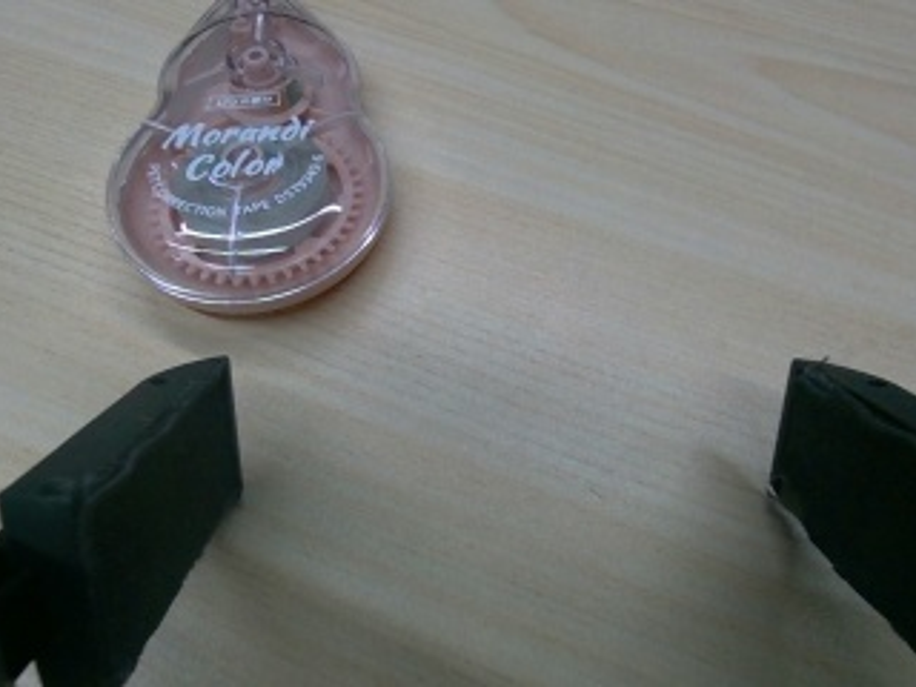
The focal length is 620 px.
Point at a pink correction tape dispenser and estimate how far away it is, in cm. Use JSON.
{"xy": [247, 193], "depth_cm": 10.8}
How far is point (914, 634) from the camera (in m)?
0.065
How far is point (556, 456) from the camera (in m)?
0.104
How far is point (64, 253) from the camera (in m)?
0.120
